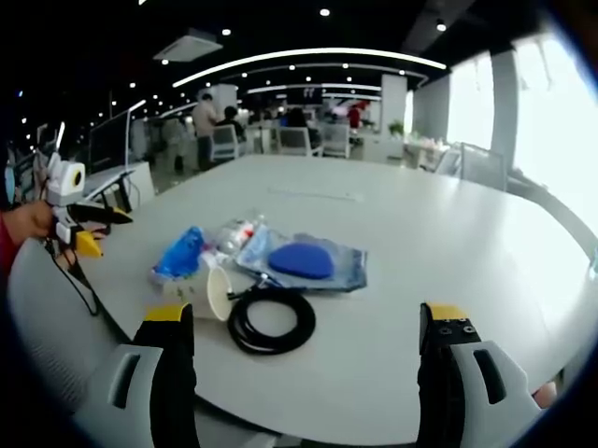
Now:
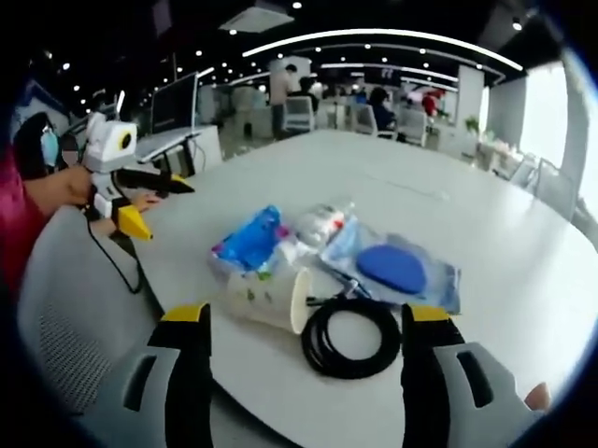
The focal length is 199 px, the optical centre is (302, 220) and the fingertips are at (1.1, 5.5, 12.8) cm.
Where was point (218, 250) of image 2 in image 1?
[155, 268]
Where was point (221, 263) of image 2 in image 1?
[158, 277]
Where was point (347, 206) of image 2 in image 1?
[256, 218]
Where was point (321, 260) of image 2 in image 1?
[238, 264]
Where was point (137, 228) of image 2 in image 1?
[91, 248]
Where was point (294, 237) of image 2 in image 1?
[215, 249]
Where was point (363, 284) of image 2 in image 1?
[274, 277]
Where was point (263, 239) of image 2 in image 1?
[189, 254]
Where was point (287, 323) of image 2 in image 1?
[209, 309]
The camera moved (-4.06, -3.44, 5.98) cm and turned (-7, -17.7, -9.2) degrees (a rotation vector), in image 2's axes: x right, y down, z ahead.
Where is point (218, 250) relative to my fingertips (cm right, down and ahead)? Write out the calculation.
In image 1: (155, 268)
Lens distortion: too large to triangulate
Depth by eye: about 27.8 cm
Right of the camera: about -12.8 cm
Down from the camera: about 4.6 cm
From the fingertips = (right, down, depth) - fingertips = (-12.8, 4.6, 27.8) - (1.1, 5.5, 12.8) = (-13.9, -0.9, 15.0) cm
Between the fingers? no
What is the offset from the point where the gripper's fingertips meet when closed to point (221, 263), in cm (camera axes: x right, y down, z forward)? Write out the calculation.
In image 1: (158, 277)
Lens distortion: too large to triangulate
Depth by eye: about 25.4 cm
Right of the camera: about -11.2 cm
Down from the camera: about 6.0 cm
From the fingertips = (right, down, depth) - fingertips = (-11.2, 6.0, 25.4) - (1.1, 5.5, 12.8) = (-12.3, 0.5, 12.6) cm
Between the fingers? no
